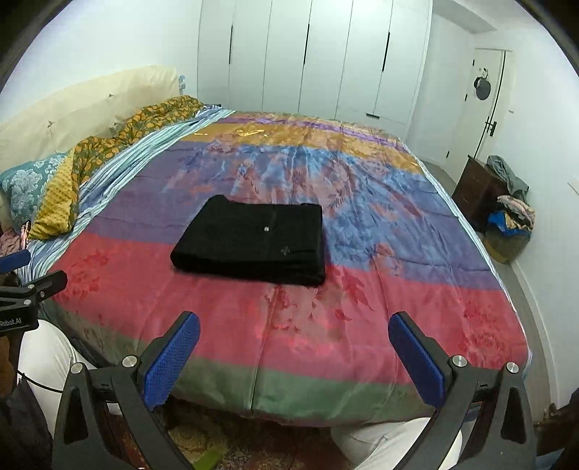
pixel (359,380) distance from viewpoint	28.3 cm
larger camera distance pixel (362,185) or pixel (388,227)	pixel (362,185)
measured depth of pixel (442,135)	232.4 cm
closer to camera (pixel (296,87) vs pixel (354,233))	pixel (354,233)
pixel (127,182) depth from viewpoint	65.7 cm
